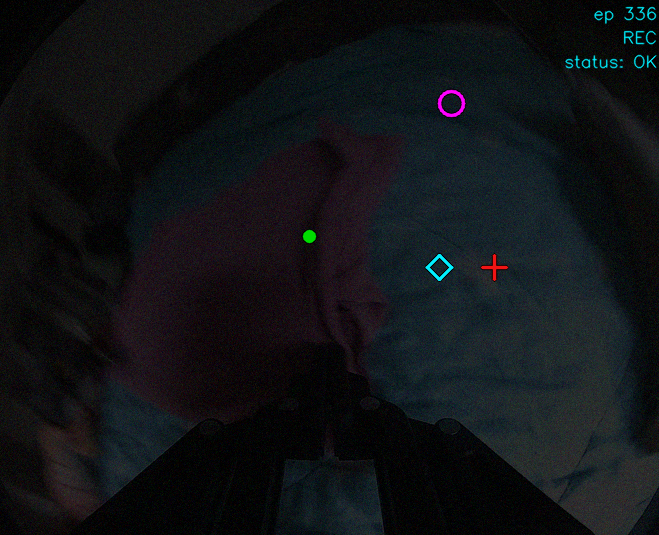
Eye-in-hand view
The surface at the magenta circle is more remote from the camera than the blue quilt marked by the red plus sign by 8.7 centimeters.
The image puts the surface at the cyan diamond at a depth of 12.3 centimeters.
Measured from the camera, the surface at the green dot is 16.6 centimeters away.
